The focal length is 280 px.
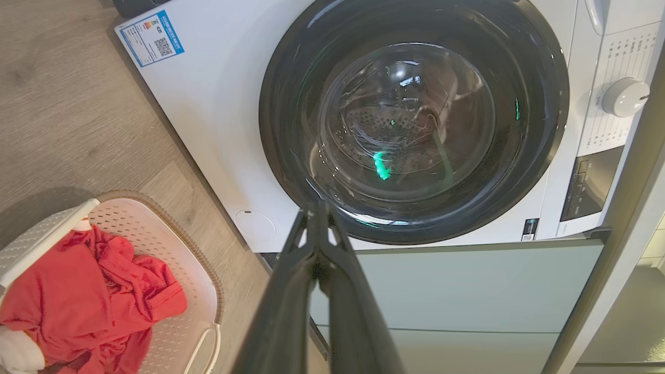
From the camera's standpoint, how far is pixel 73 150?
0.419m

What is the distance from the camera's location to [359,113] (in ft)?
1.638

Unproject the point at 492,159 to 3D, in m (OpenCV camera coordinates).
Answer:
(0.275, -0.047, 0.486)

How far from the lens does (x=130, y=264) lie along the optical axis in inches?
16.18

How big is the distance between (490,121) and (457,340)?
0.825m

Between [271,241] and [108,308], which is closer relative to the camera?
[108,308]

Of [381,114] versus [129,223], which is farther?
[381,114]

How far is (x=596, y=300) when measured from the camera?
685 millimetres

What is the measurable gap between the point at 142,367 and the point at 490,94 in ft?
2.251

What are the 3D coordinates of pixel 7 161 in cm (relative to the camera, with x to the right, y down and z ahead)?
(-43.2, -3.3, 34.0)

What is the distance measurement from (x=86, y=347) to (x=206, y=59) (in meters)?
0.463

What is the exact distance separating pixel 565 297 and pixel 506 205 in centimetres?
42.8

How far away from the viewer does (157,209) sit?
0.386 meters

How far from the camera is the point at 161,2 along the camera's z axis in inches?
17.05

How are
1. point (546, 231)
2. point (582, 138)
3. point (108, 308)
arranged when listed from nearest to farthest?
point (108, 308) < point (582, 138) < point (546, 231)

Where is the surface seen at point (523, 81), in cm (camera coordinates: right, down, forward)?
(27.0, -15.0, 39.2)

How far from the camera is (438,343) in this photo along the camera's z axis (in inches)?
39.68

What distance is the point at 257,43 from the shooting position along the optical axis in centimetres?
43.3

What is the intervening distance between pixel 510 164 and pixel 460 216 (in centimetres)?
13.1

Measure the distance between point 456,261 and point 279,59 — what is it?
605mm

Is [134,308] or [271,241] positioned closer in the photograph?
[134,308]

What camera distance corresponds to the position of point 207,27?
433 millimetres

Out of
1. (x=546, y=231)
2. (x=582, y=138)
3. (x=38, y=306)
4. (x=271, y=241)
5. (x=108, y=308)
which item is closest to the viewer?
(x=38, y=306)
